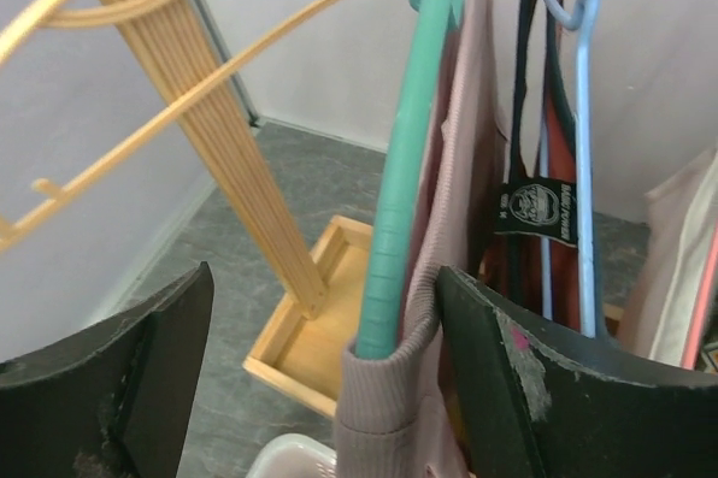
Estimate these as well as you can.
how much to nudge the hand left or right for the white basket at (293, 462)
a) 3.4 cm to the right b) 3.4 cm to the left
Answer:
b) 3.4 cm to the left
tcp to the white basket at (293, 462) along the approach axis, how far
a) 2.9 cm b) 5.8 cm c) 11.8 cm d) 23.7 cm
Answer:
a) 2.9 cm
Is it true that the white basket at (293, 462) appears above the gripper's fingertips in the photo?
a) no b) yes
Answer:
a) no
